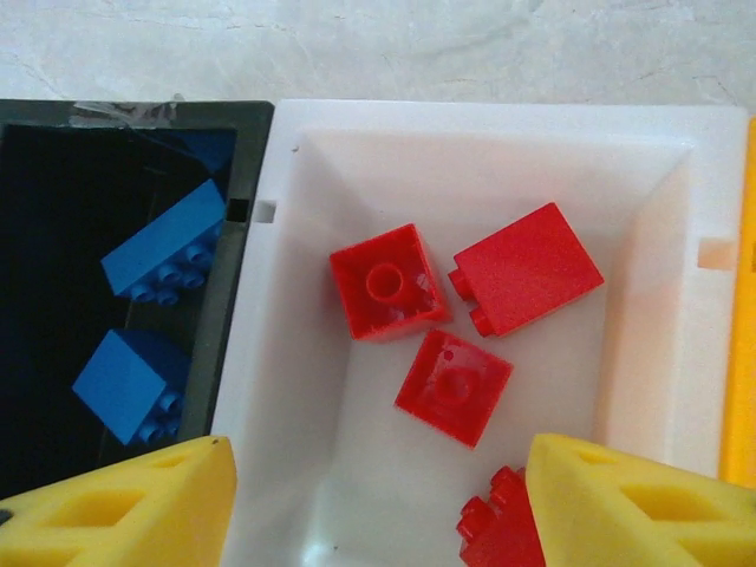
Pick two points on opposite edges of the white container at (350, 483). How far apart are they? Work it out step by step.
True size ≈ 12.3 cm
Edges: (231, 333), (728, 341)
Size in the image = √((728 - 231)² + (341 - 333)²) = 497 px
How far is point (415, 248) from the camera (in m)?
0.158
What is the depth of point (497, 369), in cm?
15.8
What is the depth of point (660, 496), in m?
0.070
